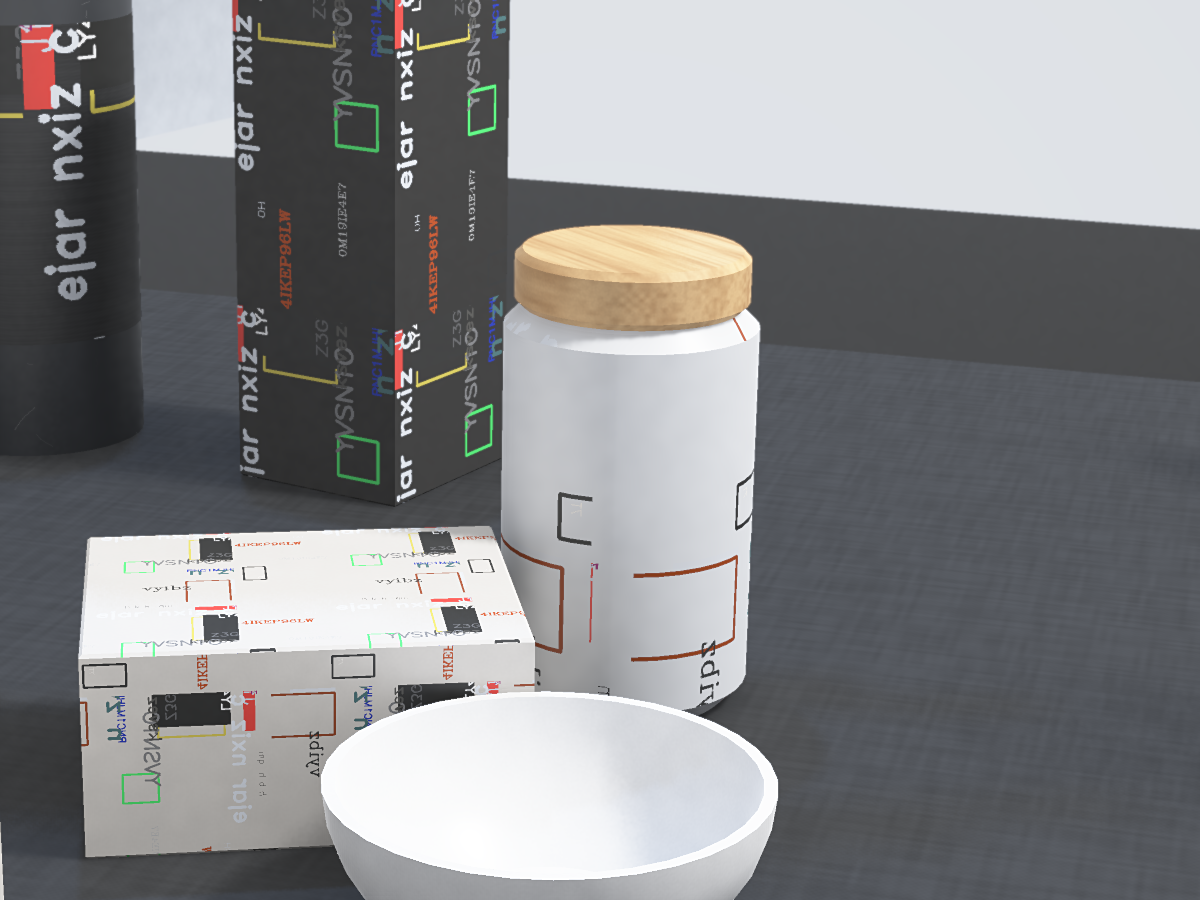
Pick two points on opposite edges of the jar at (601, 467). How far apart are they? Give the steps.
Actual size ≈ 6.6 cm
Edge pixels: (502, 463), (753, 474)
Size in the image = sqrt((753 - 502)^2 + (474 - 463)^2) = 251 px
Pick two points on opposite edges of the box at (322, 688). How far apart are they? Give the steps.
Actual size ≈ 10.5 cm
Edge pixels: (80, 698), (534, 681)
Size in the image = sqrt((534 - 80)^2 + (698 - 681)^2) = 454 px
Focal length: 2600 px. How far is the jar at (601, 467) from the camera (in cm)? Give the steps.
Depth = focal length * actual size / size in the image = 2600 * 6.6 / 251 = 68.4 cm
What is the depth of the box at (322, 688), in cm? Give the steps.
Depth = focal length * actual size / size in the image = 2600 * 10.5 / 454 = 60.1 cm
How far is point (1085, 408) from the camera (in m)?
1.002
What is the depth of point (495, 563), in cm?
66.0
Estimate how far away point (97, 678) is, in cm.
59.5
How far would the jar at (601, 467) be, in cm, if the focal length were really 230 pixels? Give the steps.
Depth = focal length * actual size / size in the image = 230 * 6.6 / 251 = 6.0 cm
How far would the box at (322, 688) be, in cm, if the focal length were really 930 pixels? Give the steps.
Depth = focal length * actual size / size in the image = 930 * 10.5 / 454 = 21.5 cm
